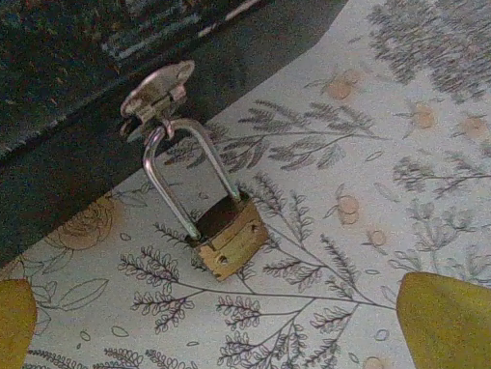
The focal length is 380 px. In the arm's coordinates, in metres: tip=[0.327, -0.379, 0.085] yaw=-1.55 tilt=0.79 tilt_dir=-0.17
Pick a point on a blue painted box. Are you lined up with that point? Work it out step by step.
Blue painted box: at (13, 42)
Going straight down, the gripper lands at: (185, 291)
Error right in the picture ≈ -0.050 m
Error up in the picture ≈ 0.055 m
Picture right, in the arm's axes = (cos(yaw), sin(yaw)) = (cos(-1.55), sin(-1.55)) = (0.021, -1.000)
Picture up, in the arm's axes = (-sin(yaw), cos(yaw)) = (1.000, 0.021)
Move = error right × picture right + error up × picture up = -0.050 × (0.021, -1.000) + 0.055 × (1.000, 0.021) = (0.054, 0.051) m
Goal = tip + move = (0.327, -0.379) + (0.054, 0.051) = (0.381, -0.328) m
Distance to move = √(0.054² + 0.051²) = 0.074 m
Lined up (within 0.02 m)? 0.074 ≥ 0.02, so no
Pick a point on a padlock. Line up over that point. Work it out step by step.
Padlock: at (230, 235)
Going straight down, the gripper lands at: (185, 291)
Error right in the picture ≈ 0.014 m
Error up in the picture ≈ 0.021 m
Picture right, in the arm's axes = (cos(yaw), sin(yaw)) = (cos(-1.55), sin(-1.55)) = (0.021, -1.000)
Picture up, in the arm's axes = (-sin(yaw), cos(yaw)) = (1.000, 0.021)
Move = error right × picture right + error up × picture up = 0.014 × (0.021, -1.000) + 0.021 × (1.000, 0.021) = (0.021, -0.014) m
Goal = tip + move = (0.327, -0.379) + (0.021, -0.014) = (0.348, -0.393) m
Distance to move = √(0.021² + (-0.014)²) = 0.025 m
Lined up already (within 0.02 m)? 0.025 ≥ 0.02, so no
